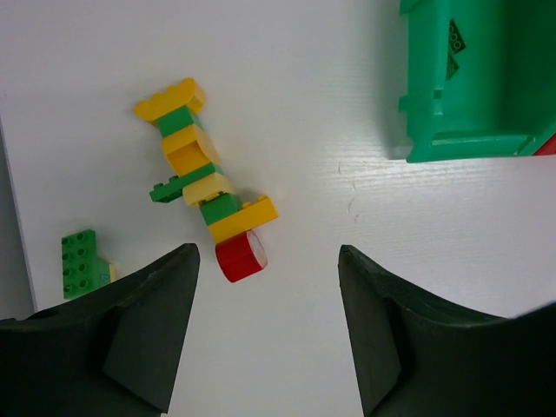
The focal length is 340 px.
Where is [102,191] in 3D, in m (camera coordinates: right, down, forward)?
(-0.184, -0.022, 0.350)

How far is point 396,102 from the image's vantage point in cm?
33.8

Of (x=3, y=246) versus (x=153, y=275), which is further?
(x=3, y=246)

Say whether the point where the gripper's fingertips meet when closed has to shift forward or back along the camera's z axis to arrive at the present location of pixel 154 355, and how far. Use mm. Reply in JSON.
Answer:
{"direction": "back", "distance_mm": 49}

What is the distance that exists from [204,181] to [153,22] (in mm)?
169

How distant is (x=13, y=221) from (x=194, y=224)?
21.5 cm

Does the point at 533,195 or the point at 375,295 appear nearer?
the point at 375,295

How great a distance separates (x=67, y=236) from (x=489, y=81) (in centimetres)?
45.0

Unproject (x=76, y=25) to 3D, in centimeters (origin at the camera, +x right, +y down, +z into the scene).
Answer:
(-19.5, -17.9, 32.1)

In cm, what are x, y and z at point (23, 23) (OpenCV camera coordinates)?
(-24.5, -18.1, 32.0)

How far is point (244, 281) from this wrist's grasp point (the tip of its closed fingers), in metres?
0.23

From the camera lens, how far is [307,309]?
0.38m

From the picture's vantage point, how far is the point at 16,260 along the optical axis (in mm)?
405

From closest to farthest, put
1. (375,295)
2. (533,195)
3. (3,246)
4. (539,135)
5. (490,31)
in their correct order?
(375,295) < (539,135) < (490,31) < (533,195) < (3,246)

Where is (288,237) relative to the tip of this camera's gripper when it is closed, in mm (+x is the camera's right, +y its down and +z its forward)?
(15, 10, 214)

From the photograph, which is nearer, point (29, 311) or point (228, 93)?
point (228, 93)

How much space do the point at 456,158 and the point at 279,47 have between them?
200mm

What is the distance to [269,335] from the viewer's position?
1.259 feet

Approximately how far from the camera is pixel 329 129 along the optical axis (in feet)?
1.12

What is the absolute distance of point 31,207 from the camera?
35.1 centimetres

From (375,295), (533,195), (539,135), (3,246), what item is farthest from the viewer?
(3,246)

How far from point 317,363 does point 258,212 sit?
20.3 centimetres

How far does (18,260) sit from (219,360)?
271mm

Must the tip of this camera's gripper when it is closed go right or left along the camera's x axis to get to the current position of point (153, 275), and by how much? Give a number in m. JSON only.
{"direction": "left", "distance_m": 0.033}

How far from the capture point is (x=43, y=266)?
0.36 meters

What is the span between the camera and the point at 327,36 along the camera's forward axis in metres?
0.33

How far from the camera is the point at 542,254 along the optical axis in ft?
1.21
